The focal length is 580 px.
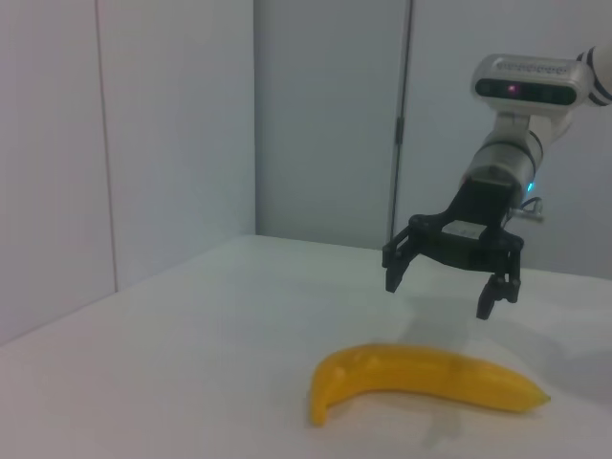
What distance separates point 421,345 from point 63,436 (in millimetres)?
349

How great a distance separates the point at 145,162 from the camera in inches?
29.52

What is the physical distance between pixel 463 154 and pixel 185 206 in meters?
0.433

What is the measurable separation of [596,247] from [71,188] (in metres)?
0.744

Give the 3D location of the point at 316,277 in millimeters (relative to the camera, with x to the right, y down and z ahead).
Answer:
(23, 64, 816)

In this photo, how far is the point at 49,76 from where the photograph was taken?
0.593 m

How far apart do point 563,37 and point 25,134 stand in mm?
713

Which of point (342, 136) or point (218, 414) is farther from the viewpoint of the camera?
point (342, 136)

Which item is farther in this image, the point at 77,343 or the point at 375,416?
the point at 77,343

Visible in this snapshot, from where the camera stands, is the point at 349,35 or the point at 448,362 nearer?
the point at 448,362

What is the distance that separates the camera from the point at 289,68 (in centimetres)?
97.2

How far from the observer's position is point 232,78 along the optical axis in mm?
921

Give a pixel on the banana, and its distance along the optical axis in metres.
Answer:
(420, 378), 0.495 metres

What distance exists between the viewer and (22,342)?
59.5cm

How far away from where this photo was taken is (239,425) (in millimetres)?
460

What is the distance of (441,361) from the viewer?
0.495m

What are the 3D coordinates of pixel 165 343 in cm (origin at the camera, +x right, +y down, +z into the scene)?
(-13.7, 11.5, 59.9)

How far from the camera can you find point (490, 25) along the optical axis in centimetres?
85.2
